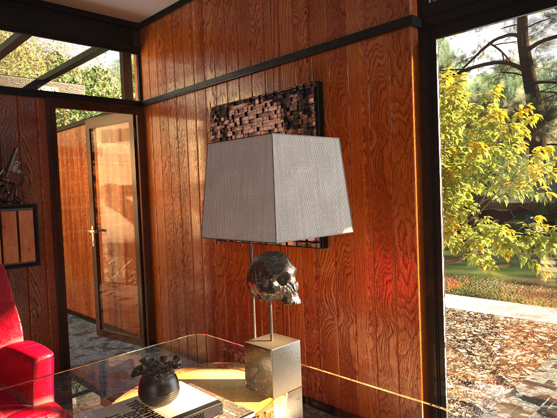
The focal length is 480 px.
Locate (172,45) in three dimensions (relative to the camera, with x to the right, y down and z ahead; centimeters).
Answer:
(-77, -118, 350)

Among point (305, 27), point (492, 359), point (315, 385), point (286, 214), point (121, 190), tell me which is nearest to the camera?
point (286, 214)

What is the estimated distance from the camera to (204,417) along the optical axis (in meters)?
1.16

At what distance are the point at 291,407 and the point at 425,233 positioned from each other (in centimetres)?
120

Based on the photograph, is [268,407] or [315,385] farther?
[315,385]

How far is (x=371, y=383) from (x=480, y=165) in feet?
3.88

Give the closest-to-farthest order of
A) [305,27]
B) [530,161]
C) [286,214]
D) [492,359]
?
[286,214]
[530,161]
[492,359]
[305,27]

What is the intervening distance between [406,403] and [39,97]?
3093 mm

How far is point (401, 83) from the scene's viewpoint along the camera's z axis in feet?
7.21

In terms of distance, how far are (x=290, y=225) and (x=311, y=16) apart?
170 cm

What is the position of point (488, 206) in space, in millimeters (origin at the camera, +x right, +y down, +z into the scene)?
(883, -13, 2027)

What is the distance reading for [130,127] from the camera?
3870mm

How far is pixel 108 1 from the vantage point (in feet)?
11.0

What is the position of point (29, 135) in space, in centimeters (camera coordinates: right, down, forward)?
(-168, -50, 324)

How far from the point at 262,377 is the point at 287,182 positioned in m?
0.58

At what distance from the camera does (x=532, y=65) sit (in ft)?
6.15

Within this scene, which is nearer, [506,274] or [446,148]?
[506,274]

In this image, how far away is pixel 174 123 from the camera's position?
139 inches

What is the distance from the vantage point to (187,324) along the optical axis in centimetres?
356

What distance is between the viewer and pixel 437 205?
7.18ft

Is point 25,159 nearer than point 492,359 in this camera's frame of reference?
No

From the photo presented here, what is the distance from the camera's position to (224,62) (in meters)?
3.09

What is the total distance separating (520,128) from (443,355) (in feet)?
3.45
